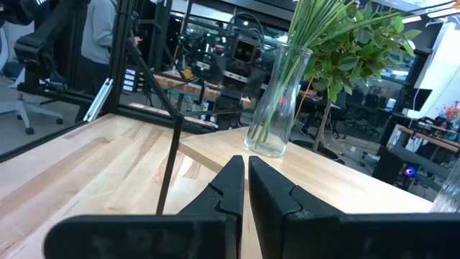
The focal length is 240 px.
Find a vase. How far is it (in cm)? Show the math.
Pixel: (269, 132)
Edge pixels: (262, 154), (297, 46)
Span in pixels = √((297 - 262)² + (154 - 46)²) = 114 px
Real span ≈ 14.2 cm
Depth = focal length · real span / span in pixels = 240 · 14.2 / 114 = 29.9 cm
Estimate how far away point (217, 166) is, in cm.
25.3
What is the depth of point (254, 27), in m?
0.512
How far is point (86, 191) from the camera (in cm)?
36.7
